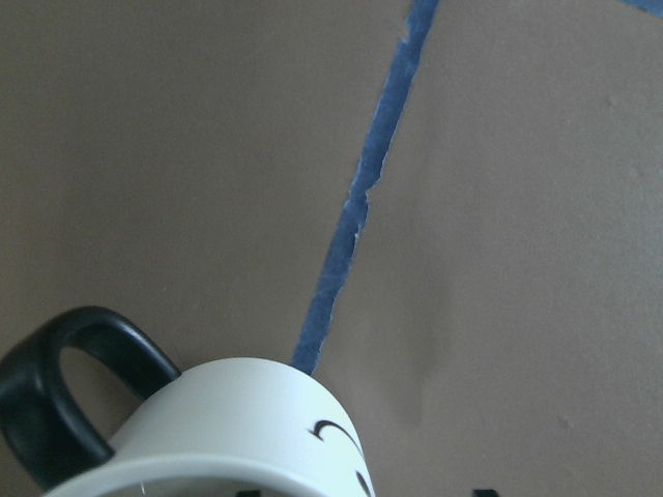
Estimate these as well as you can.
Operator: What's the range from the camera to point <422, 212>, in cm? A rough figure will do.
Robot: About 22 centimeters.
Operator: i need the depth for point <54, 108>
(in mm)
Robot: About 212 millimeters.
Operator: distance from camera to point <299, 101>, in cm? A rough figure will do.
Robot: About 22 centimeters.
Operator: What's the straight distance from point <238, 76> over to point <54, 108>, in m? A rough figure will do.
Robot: About 0.08 meters.
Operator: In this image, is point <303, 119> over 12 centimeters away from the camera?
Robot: Yes.
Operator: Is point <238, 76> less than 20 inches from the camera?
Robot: Yes.
